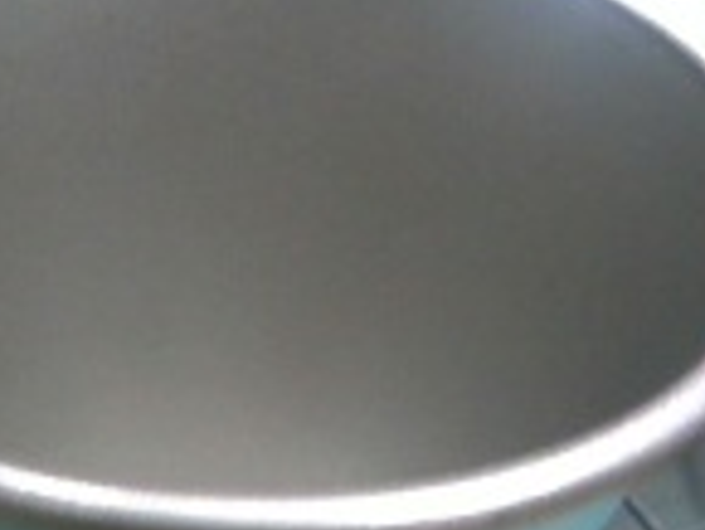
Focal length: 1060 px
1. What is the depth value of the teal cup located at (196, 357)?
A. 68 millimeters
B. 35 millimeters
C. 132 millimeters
C. 132 millimeters
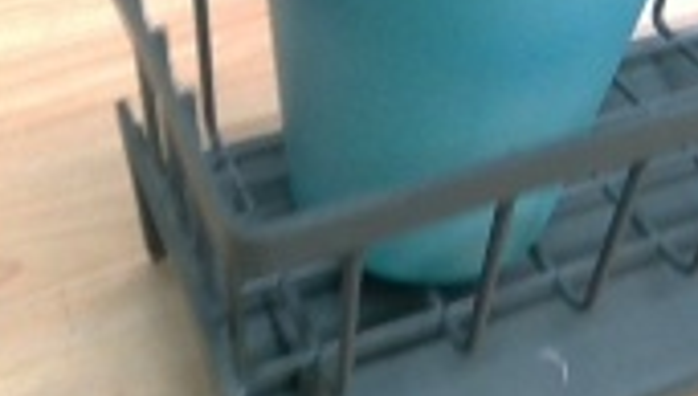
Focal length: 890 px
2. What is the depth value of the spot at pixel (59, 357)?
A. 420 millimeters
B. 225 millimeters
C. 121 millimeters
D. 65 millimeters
B. 225 millimeters
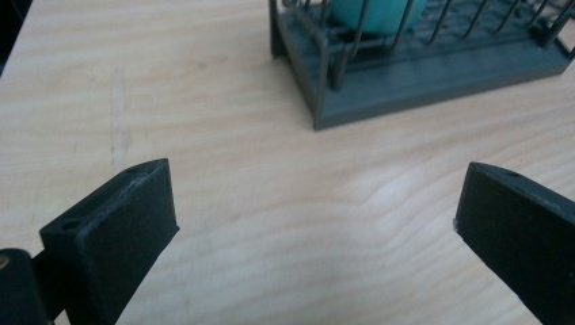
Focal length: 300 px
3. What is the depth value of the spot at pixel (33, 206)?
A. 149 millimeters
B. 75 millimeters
A. 149 millimeters
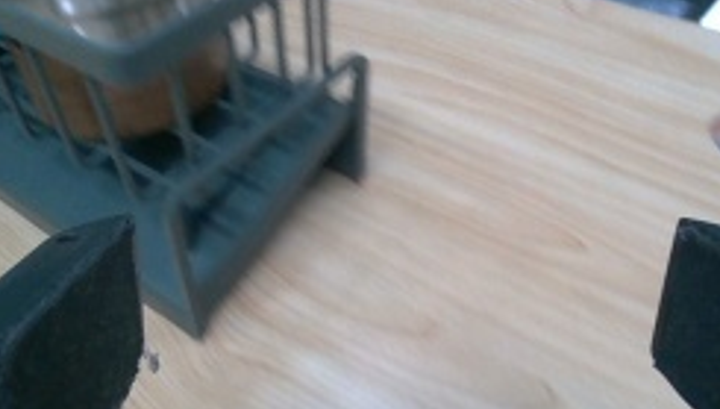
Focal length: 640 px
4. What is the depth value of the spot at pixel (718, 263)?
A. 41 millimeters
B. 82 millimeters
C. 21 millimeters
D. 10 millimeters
B. 82 millimeters
